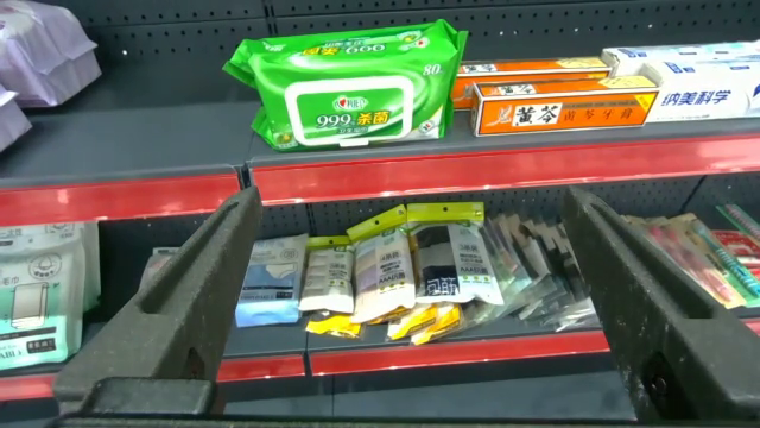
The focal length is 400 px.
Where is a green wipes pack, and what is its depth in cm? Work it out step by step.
Pixel: (352, 85)
Edges: (343, 33), (355, 145)
Size in pixels = √((355 - 343)² + (145 - 33)²) = 113 px
Real size ≈ 10.5 cm
Distance from the camera = focal length × real size / size in pixels = 400 × 10.5 / 113 = 37.2 cm
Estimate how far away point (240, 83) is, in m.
0.541
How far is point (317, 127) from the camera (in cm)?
37.3
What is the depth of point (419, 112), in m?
0.374
